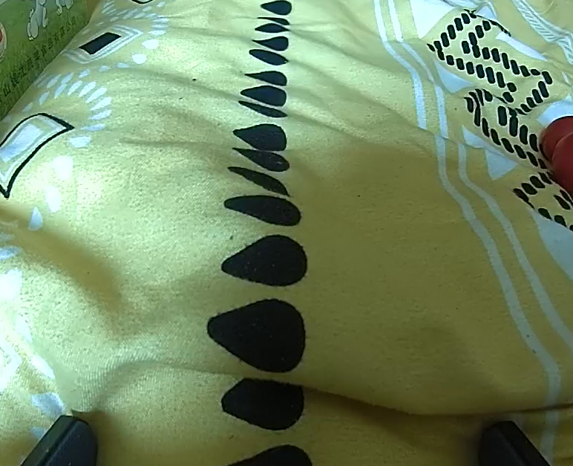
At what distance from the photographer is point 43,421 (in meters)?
0.08

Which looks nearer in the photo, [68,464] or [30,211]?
[68,464]

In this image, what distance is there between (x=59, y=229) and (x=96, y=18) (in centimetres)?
21.7

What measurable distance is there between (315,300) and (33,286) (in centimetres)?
6.5

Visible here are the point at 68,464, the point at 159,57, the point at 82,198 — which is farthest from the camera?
the point at 159,57

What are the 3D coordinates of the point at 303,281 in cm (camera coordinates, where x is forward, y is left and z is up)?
(9.4, -0.4, -1.0)

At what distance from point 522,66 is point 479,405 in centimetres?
21.9

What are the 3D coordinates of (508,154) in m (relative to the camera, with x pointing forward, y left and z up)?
(0.196, -0.104, 0.039)

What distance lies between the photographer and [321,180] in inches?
5.61

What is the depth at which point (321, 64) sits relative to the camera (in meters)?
0.21

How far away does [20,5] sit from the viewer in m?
0.18

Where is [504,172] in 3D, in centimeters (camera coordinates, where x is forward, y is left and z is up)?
(16.9, -8.7, 2.6)

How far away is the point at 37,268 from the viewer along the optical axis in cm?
9.7

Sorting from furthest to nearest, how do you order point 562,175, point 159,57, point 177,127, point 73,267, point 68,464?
point 159,57 > point 562,175 > point 177,127 > point 73,267 > point 68,464

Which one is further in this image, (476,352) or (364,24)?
(364,24)

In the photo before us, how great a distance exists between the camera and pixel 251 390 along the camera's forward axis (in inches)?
3.55

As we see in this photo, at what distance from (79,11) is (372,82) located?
196mm

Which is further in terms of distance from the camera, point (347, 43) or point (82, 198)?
point (347, 43)

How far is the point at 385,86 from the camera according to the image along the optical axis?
202 mm

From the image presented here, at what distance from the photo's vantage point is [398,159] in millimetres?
163

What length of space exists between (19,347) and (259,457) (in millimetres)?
61

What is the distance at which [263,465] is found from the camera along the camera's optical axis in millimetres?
80

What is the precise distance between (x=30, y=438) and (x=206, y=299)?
51mm
